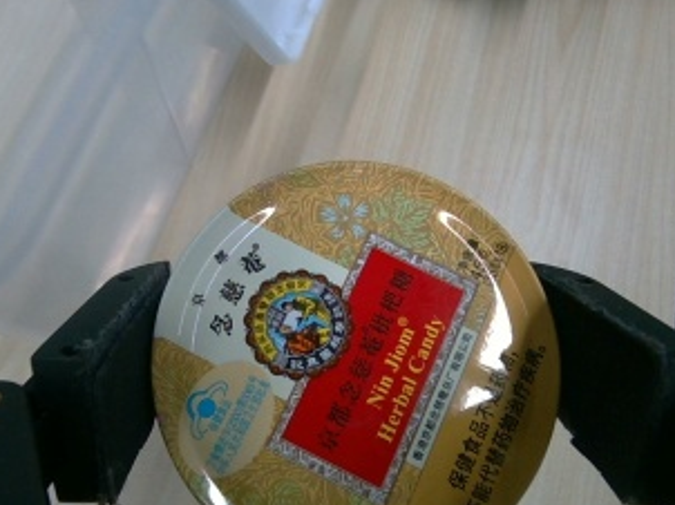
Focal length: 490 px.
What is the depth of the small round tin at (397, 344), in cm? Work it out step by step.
True size ≈ 6.6 cm
Opposite edges: (155, 344), (555, 344)
Apparent size = 555 − 155 = 400 px
Depth = focal length × true size / apparent size = 490 × 6.6 / 400 = 8.1 cm
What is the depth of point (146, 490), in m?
0.182
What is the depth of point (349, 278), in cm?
8.1
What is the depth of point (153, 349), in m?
0.081
